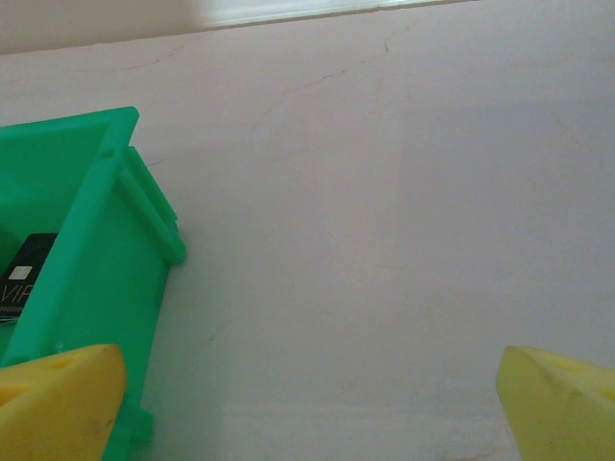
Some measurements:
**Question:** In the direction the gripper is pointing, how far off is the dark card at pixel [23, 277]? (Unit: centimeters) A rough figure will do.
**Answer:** around 10 centimeters

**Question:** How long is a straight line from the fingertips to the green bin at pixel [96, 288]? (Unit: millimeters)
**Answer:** around 93 millimeters

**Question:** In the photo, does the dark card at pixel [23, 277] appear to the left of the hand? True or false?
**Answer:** true

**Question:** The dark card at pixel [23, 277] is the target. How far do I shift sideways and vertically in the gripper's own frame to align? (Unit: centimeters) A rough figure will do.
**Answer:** 16 centimeters to the left, then 4 centimeters down

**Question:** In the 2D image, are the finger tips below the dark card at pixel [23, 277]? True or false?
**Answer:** true

